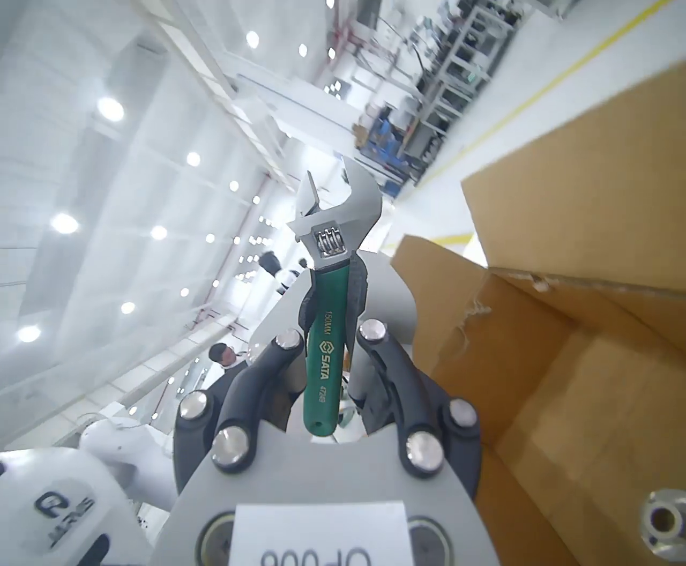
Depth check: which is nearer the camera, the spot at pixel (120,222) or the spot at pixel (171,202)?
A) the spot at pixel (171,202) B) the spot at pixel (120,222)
B) the spot at pixel (120,222)

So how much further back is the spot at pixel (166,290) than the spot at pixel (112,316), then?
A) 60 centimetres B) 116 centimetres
B) 116 centimetres

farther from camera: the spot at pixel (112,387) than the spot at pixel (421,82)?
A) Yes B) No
A) Yes

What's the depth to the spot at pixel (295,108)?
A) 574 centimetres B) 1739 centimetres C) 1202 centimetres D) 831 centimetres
A) 574 centimetres

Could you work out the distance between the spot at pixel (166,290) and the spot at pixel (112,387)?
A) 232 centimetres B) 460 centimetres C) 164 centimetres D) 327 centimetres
A) 232 centimetres

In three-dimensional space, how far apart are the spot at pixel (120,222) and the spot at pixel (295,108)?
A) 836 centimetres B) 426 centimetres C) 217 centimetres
B) 426 centimetres

